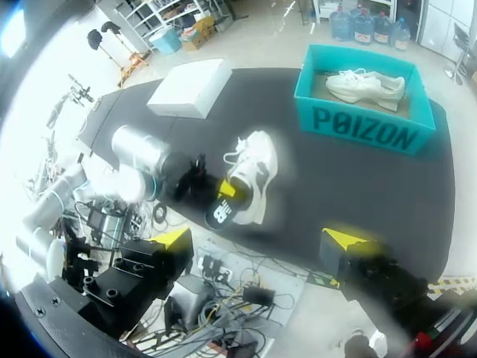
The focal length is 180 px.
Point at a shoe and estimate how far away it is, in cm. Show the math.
Pixel: (253, 168)
Opposite edges: (247, 138), (260, 223)
Size in the image = sqrt((260 - 247)^2 + (223 - 138)^2) = 86 px
Real size: about 24.9 cm
Distance = focal length * real size / size in the image = 180 * 24.9 / 86 = 52.1 cm
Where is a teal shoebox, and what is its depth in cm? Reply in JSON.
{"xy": [402, 132], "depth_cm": 35.9}
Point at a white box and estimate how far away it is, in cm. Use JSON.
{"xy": [188, 93], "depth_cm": 67.8}
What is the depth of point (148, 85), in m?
1.080
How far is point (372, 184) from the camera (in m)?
0.440
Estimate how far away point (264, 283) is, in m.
0.980
